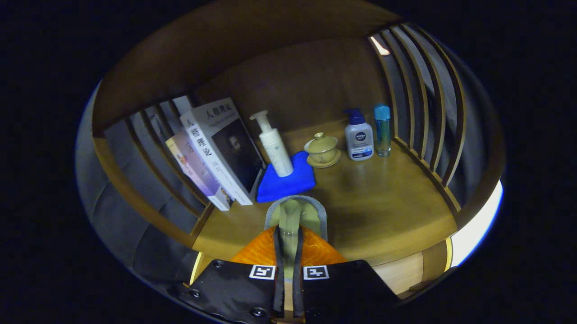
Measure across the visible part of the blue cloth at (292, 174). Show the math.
Real size ≈ 12.7 cm
Edge pixels: (260, 184), (312, 169)
Size in pixels = √((312 − 260)² + (184 − 169)²) = 54 px
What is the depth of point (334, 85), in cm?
30.2
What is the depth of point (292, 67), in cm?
28.3
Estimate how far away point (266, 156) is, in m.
0.450
